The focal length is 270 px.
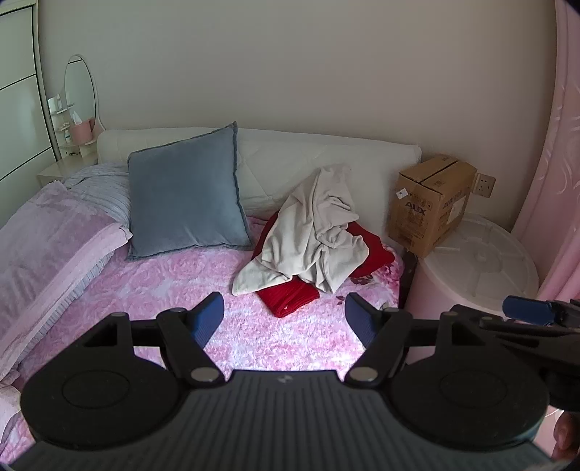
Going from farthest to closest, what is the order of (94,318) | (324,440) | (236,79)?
1. (236,79)
2. (94,318)
3. (324,440)

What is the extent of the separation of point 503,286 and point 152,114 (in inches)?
62.27

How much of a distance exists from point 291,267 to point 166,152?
55.8 cm

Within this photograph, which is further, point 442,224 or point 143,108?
point 143,108

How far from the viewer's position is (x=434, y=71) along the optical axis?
67.0 centimetres

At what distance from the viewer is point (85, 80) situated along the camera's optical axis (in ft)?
3.55

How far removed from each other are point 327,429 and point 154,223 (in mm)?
853

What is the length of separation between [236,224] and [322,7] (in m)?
0.80

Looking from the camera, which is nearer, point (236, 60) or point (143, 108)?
point (236, 60)

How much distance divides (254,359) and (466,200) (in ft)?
2.65

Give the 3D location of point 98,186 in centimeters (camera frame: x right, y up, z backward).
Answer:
(-78.0, 19.3, -90.3)

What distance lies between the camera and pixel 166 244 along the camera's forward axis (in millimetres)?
784

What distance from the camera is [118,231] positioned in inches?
29.31

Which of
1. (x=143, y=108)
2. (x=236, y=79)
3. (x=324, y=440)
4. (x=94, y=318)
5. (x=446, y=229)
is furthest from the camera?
(x=143, y=108)

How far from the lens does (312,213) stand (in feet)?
2.31

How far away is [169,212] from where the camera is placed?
30.68 inches

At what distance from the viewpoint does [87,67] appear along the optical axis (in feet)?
3.37

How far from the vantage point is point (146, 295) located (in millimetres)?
667

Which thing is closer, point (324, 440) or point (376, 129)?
point (324, 440)

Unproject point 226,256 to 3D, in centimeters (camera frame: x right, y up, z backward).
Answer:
(-18.2, -6.8, -79.0)

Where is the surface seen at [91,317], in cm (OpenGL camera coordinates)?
(-55.1, -23.7, -58.6)

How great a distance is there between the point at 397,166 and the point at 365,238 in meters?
0.24

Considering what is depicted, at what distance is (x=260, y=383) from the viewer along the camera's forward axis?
0.188 ft
